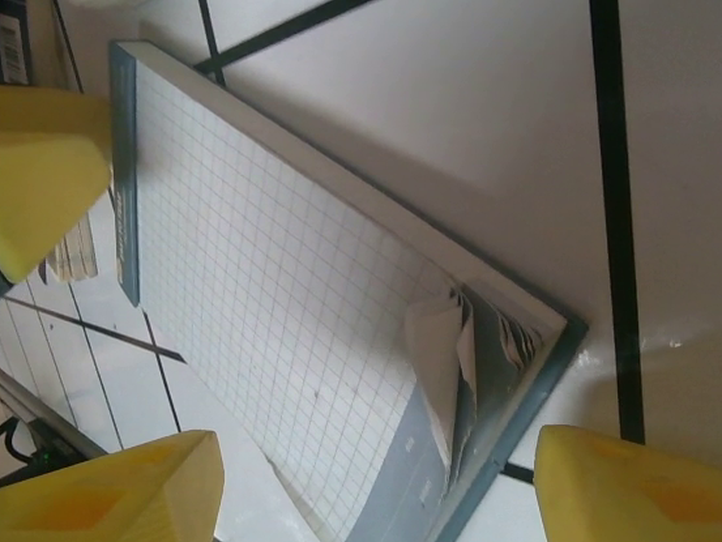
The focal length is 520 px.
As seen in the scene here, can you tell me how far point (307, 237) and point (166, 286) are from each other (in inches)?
3.02

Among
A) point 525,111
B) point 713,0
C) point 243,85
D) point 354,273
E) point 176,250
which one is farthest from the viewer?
point 176,250

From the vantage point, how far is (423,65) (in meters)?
0.095

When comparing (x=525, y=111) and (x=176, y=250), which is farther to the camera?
(x=176, y=250)

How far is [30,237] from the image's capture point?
0.127 metres

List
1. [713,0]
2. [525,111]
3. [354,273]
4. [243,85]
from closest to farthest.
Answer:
[713,0] < [525,111] < [354,273] < [243,85]

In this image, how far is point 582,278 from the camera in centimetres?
8.7

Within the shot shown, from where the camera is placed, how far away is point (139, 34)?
162mm

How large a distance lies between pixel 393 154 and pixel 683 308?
0.059 metres

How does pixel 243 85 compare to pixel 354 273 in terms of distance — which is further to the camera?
pixel 243 85

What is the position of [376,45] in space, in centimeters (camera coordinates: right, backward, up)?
(0.3, -10.1, 4.5)

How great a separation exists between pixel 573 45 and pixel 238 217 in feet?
0.282

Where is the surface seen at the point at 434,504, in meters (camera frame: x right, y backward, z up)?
(0.015, -0.107, -0.048)

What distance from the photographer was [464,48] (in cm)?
8.9

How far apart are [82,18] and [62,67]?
0.107 ft

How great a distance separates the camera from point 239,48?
13.0cm

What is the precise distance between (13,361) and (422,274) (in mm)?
546

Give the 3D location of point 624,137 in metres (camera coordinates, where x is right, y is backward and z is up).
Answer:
(0.039, -0.076, 0.020)

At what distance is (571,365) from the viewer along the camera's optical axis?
9.3 cm

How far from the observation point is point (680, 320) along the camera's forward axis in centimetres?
7.8

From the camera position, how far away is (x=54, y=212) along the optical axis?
0.132 metres

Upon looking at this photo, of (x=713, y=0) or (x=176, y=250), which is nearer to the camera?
(x=713, y=0)
